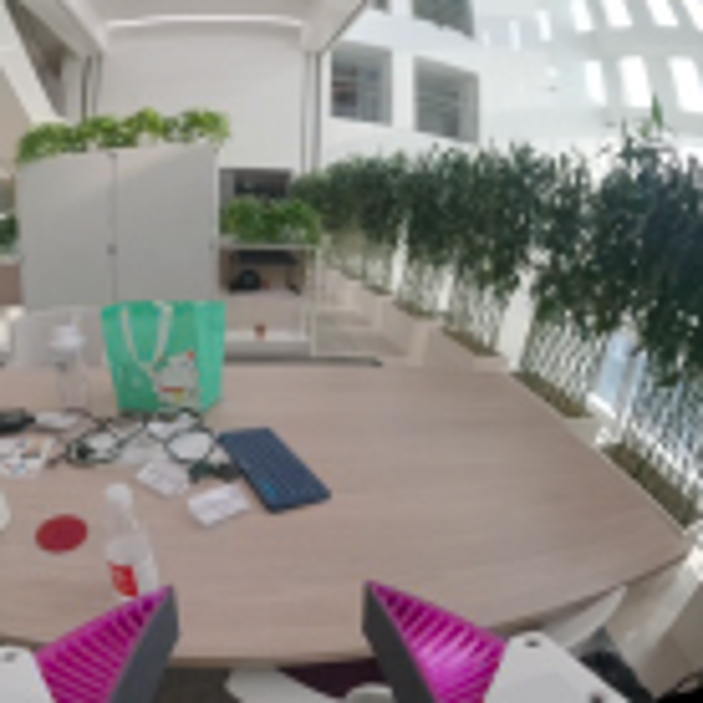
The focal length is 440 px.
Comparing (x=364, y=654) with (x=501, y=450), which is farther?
(x=501, y=450)

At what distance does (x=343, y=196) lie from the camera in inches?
200.75

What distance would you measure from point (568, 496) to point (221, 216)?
9.892ft

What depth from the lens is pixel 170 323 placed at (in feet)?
2.976

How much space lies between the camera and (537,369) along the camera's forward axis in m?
2.630

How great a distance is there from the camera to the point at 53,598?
418 millimetres

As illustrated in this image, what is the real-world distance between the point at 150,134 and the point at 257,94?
432.7cm

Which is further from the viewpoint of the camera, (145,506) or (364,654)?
(145,506)

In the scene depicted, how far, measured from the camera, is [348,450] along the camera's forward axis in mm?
927

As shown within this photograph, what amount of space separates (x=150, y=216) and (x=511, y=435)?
9.230ft

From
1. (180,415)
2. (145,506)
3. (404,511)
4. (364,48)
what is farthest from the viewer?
(364,48)

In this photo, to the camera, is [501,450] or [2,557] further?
[501,450]

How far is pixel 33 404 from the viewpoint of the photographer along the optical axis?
0.937 meters

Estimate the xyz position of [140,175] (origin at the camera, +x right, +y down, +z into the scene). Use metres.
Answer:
(-1.435, -1.326, 2.766)

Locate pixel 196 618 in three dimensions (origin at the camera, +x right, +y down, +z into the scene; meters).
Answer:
(-0.185, 0.330, 0.456)

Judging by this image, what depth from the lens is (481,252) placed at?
3.077m

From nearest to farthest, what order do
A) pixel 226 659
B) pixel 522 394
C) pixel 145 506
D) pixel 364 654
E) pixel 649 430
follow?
1. pixel 226 659
2. pixel 364 654
3. pixel 145 506
4. pixel 522 394
5. pixel 649 430

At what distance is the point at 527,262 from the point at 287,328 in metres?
1.890

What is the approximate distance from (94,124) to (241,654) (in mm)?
3504

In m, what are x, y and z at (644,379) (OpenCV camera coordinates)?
(1.454, 0.065, 1.814)

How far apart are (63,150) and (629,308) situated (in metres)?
3.753

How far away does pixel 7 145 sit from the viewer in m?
4.355

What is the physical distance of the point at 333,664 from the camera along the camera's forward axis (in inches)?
18.52
